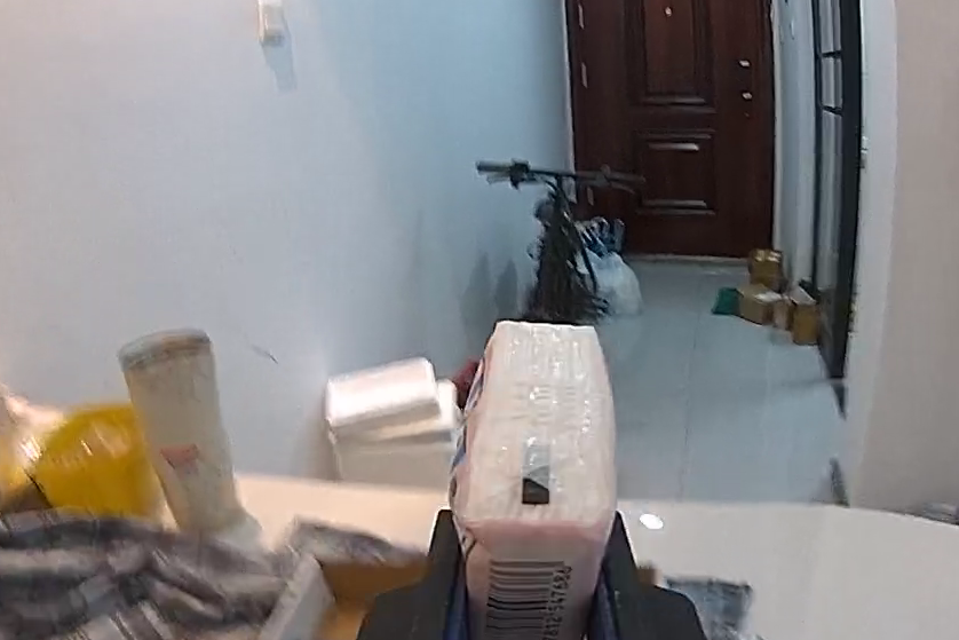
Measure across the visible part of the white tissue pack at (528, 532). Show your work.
True size ≈ 2.0 cm
Edges: (458, 532), (610, 532)
Size in the image = 610 - 458 = 152 px
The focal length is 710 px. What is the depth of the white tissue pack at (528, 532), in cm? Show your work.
Depth = focal length · true size / size in the image = 710 · 2.0 / 152 = 9.3 cm
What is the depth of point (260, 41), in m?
1.25
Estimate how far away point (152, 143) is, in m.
1.01
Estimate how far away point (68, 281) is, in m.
0.87
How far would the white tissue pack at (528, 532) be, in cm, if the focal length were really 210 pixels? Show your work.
Depth = focal length · true size / size in the image = 210 · 2.0 / 152 = 2.8 cm
